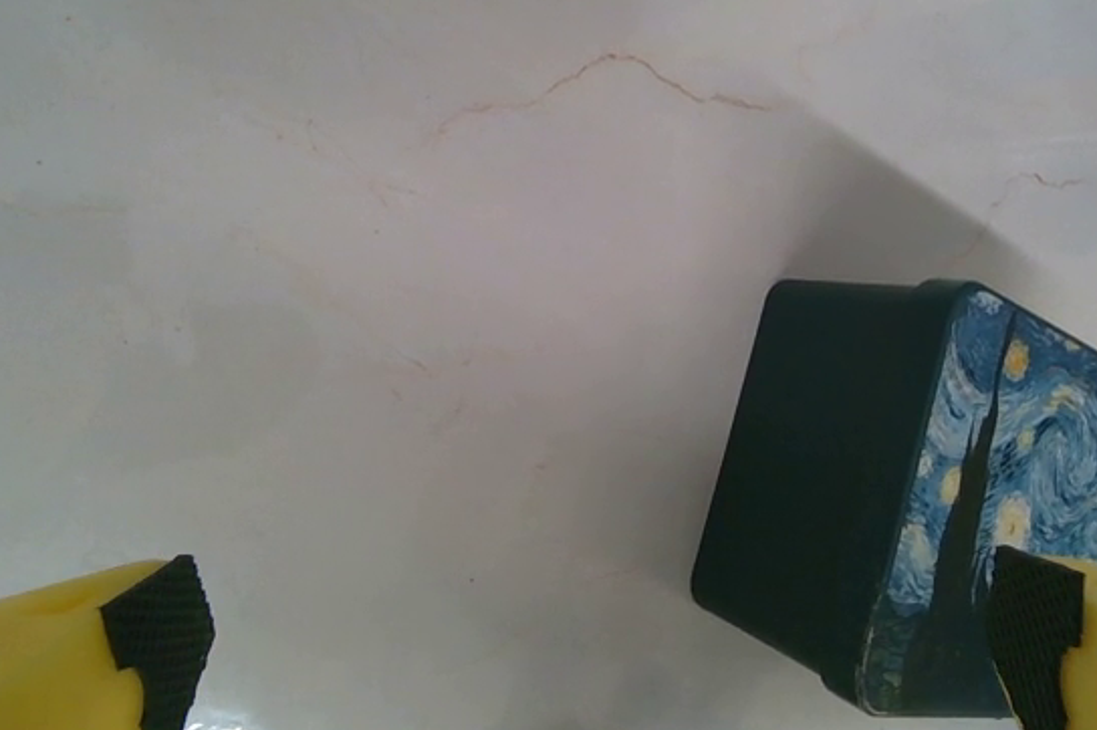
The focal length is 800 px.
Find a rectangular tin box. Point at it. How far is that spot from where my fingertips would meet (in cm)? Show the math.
Where the fingertips would meet: pixel (594, 594), depth ≈ 9.3 cm
Rectangular tin box: pixel (922, 497), depth ≈ 22.6 cm
Forward = object depth − fingertip depth = 22.6 − 9.3 = 13.3 cm
Right of the fingertips ≈ 9.6 cm
Down from the fingertips ≈ 2.2 cm
Total distance = √(forward² + right² + down²) = √(13.3² + 9.6² + 2.2²) = 16.5 cm
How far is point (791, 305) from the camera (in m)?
0.280
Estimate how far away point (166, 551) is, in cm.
18.8
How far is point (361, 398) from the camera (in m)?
0.212
